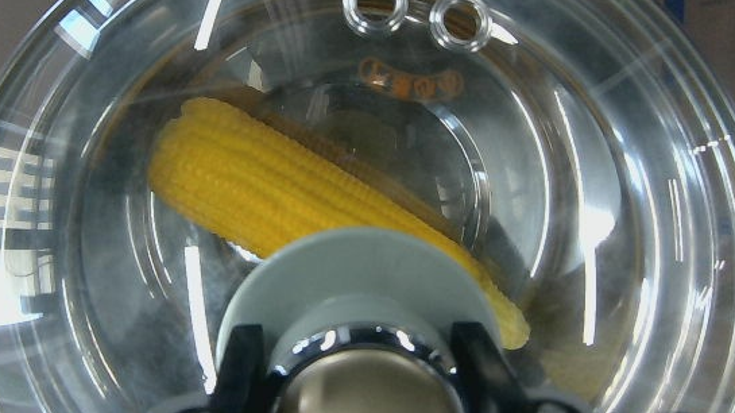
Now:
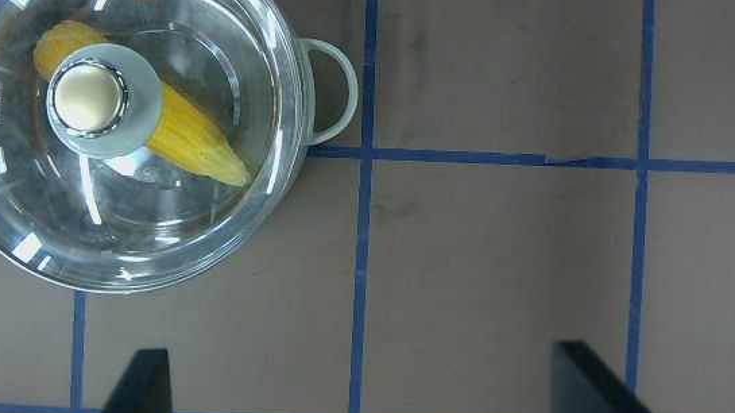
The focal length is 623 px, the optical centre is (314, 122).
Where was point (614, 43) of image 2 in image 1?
out of view
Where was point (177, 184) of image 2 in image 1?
hidden
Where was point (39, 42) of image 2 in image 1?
[157, 150]
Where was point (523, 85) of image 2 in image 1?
out of view
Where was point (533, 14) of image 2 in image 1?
out of view
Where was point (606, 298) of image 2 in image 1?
out of view
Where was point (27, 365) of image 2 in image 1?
out of view
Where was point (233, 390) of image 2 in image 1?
out of view
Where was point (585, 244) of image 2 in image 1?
out of view
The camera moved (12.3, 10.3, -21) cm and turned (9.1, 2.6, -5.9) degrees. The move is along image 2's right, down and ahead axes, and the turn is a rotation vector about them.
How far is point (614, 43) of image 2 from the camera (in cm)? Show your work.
In image 1: out of view, so can't triangulate
Depth ≈ 53.6 cm
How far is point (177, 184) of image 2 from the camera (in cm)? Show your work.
In image 1: hidden, so can't triangulate
Depth ≈ 47.1 cm
